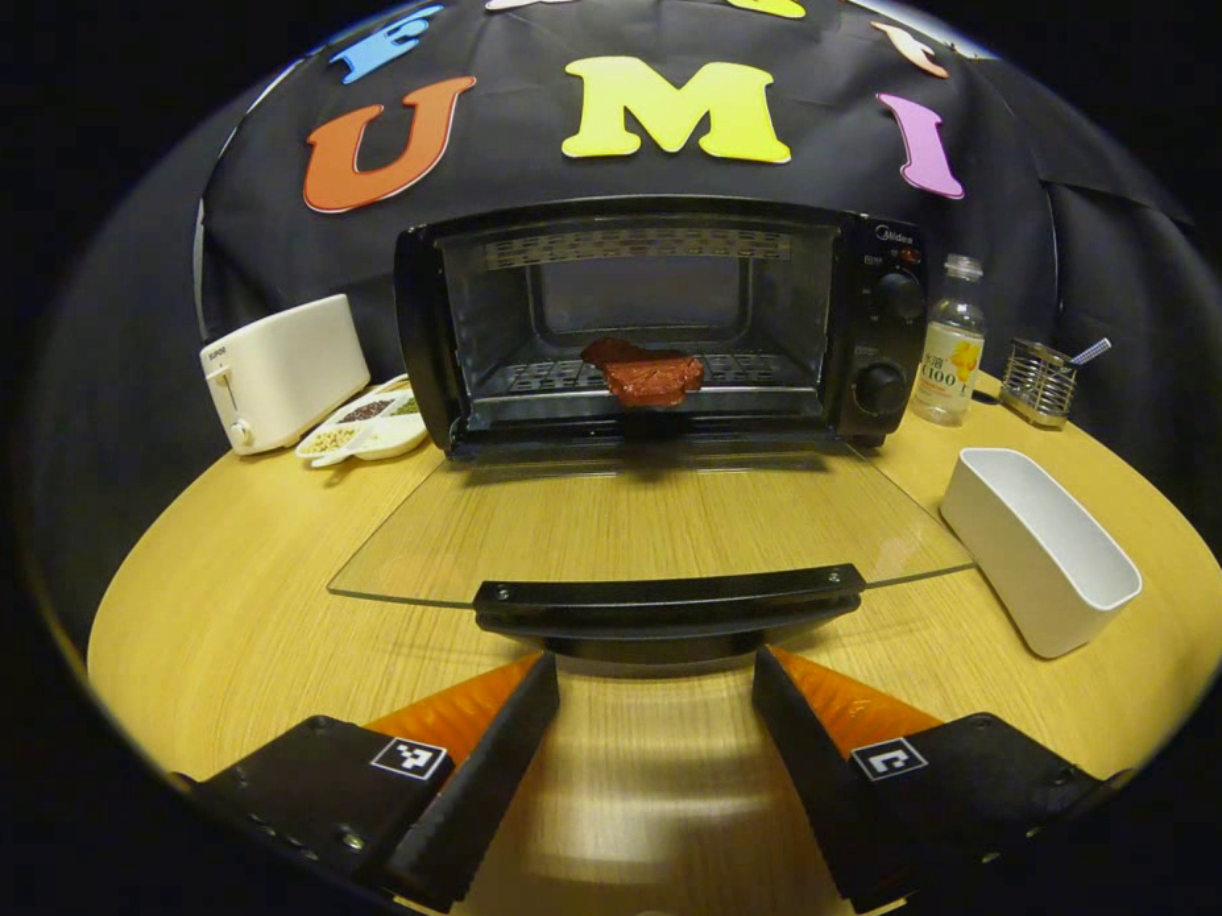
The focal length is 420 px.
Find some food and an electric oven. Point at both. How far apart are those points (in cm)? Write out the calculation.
Food: pixel (643, 373), depth: about 26.1 cm
Electric oven: pixel (667, 323), depth: about 43.8 cm
Gap across the image: about 12.5 cm
Depth gap = 43.8 - 26.1 = 17.7 cm
Distance = sqrt(gap across the image^2 + depth gap^2) = sqrt(12.5^2 + 17.7^2) = 21.7 cm
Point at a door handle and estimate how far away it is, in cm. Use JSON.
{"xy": [667, 600], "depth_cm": 13.3}
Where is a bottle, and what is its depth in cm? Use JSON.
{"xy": [952, 345], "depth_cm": 29.7}
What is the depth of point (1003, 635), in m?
0.14
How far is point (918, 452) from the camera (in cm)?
30.0
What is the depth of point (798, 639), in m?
0.16
